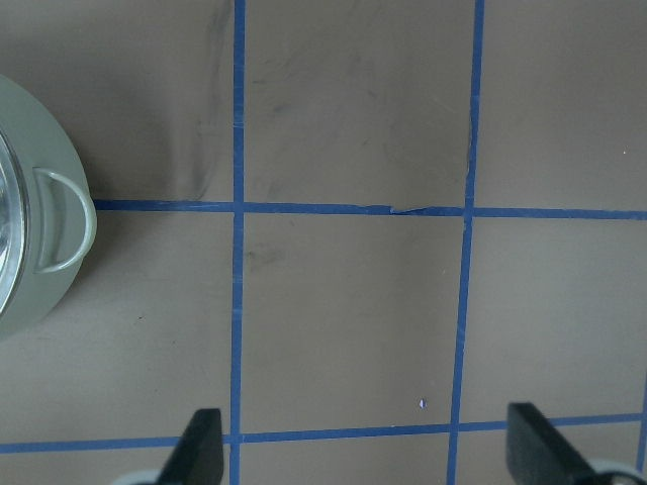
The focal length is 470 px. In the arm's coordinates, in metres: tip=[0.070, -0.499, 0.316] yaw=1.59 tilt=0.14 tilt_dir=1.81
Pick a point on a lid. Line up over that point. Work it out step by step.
Lid: pixel (12, 191)
Going straight down, the gripper lands at: (296, 282)
Offset right in the picture: about -0.190 m
Offset up in the picture: about 0.088 m
Picture right, in the arm's axes = (cos(yaw), sin(yaw)) = (cos(1.59), sin(1.59)) = (-0.019, 1.000)
Picture up, in the arm's axes = (-sin(yaw), cos(yaw)) = (-1.000, -0.019)
Move = offset right * picture right + offset up * picture up = -0.190 * (-0.019, 1.000) + 0.088 * (-1.000, -0.019) = (-0.084, -0.192) m
New position = tip + move = (0.070, -0.499) + (-0.084, -0.192) = (-0.014, -0.691) m
Distance to move = sqrt((-0.084)^2 + (-0.192)^2) = 0.210 m
Already lined up (within 0.02 m)? 0.210 >= 0.02, so no
